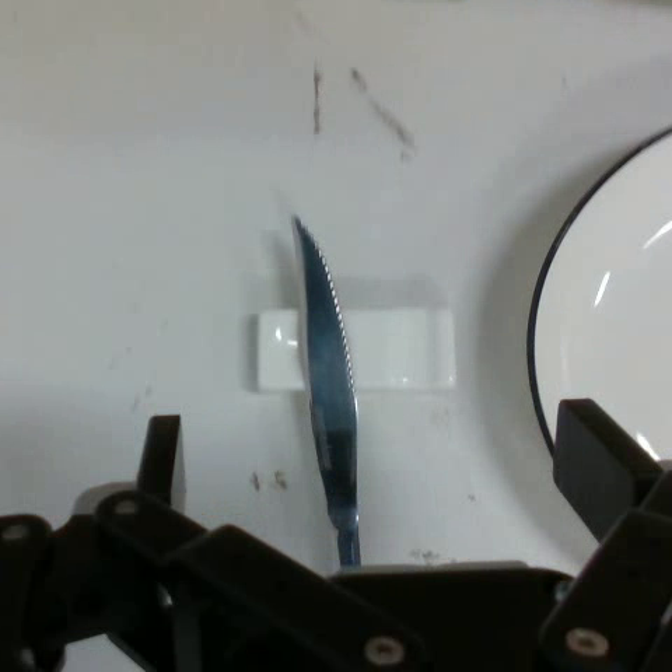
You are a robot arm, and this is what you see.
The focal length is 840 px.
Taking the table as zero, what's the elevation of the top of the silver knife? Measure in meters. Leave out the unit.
0.018
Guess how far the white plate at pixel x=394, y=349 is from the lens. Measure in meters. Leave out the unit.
0.310
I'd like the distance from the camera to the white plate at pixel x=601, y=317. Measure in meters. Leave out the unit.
0.305
